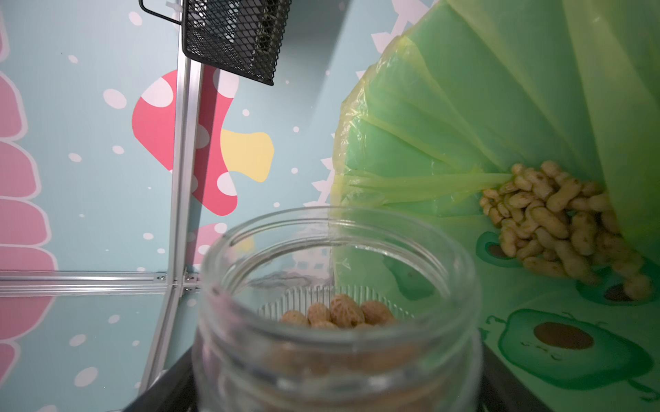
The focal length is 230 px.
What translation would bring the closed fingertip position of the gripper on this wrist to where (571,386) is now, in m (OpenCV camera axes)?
(0.117, 0.036, 0.018)

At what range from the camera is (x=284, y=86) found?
0.409 metres

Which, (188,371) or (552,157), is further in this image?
(552,157)

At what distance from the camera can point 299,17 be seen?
0.360m

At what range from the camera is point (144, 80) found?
1.155 ft

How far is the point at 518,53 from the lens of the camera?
0.131 m

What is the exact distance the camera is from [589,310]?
6.12 inches

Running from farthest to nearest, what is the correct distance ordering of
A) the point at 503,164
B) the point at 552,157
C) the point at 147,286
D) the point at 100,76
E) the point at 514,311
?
the point at 147,286 → the point at 100,76 → the point at 503,164 → the point at 552,157 → the point at 514,311

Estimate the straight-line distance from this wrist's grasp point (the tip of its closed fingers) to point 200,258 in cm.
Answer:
59.1

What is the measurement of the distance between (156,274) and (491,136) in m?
0.701

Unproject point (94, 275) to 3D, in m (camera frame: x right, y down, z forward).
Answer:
(-0.531, 0.158, 0.512)

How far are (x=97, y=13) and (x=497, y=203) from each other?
532 millimetres

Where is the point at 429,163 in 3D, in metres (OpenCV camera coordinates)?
(0.089, -0.031, 0.215)

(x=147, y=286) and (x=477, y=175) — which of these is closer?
(x=477, y=175)

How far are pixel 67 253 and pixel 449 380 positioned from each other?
712 millimetres

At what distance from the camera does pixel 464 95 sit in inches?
6.61

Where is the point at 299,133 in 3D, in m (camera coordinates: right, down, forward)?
(-0.068, -0.127, 0.465)

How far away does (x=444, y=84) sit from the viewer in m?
0.165

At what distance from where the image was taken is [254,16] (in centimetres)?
21.0

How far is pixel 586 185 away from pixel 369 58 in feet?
1.178

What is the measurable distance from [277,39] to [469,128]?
0.636ft

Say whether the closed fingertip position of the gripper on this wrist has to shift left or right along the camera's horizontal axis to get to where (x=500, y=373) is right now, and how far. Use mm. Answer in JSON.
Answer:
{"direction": "right", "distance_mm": 46}

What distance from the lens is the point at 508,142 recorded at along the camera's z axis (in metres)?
0.189

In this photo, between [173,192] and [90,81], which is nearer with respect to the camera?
[90,81]

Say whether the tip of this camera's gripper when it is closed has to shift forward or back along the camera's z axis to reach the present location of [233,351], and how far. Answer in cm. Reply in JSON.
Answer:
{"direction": "back", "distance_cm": 2.5}

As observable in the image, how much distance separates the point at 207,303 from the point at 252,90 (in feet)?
1.329

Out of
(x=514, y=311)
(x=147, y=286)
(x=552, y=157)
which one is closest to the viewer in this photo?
(x=514, y=311)
